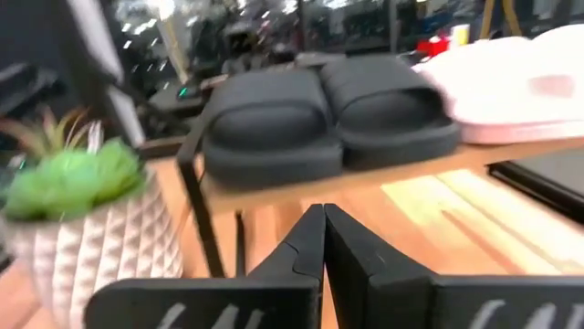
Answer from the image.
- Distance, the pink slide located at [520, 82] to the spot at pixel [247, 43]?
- They're about 0.436 meters apart.
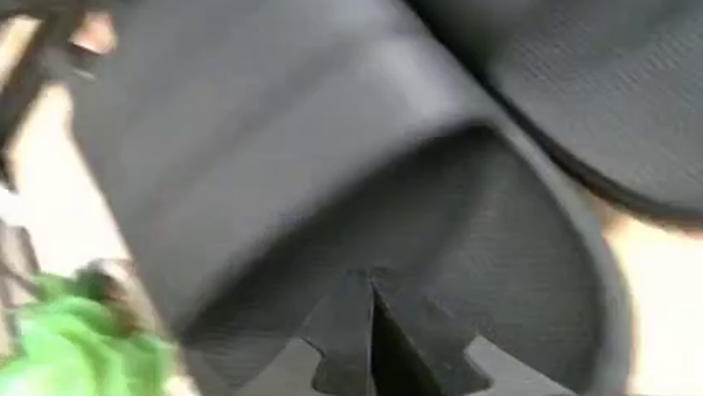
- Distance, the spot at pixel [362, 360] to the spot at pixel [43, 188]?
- They're about 0.581 meters apart.
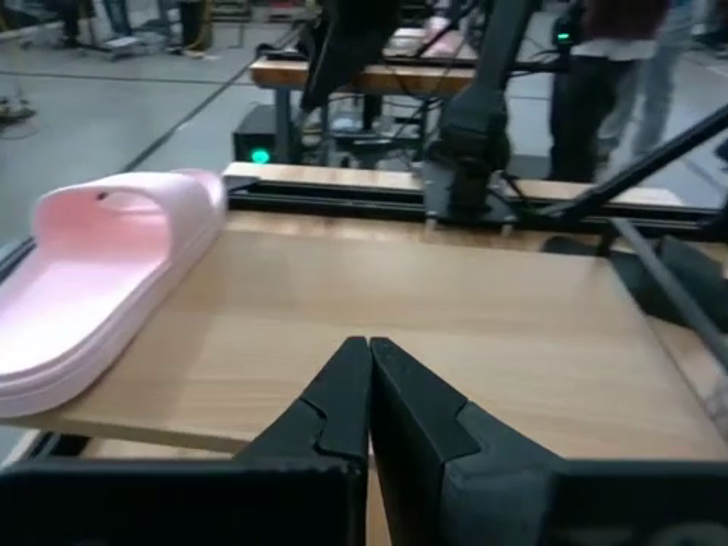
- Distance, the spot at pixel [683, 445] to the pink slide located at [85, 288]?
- They're about 0.326 meters apart.
